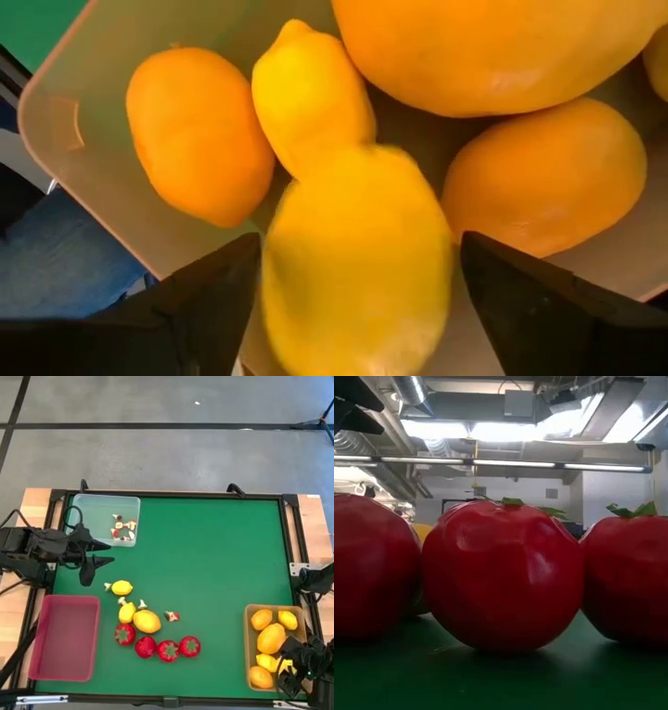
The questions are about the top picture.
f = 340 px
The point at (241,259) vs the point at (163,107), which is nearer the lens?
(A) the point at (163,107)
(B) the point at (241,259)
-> B
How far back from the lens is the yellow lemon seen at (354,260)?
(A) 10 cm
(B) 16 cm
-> A
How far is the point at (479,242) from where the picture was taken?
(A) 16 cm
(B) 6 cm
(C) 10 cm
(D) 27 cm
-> C
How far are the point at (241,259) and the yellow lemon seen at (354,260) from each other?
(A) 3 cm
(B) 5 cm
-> A
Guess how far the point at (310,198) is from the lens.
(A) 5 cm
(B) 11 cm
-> B
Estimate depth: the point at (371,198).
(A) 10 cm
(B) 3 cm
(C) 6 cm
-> A
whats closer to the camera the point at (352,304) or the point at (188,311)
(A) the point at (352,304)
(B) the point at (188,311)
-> B
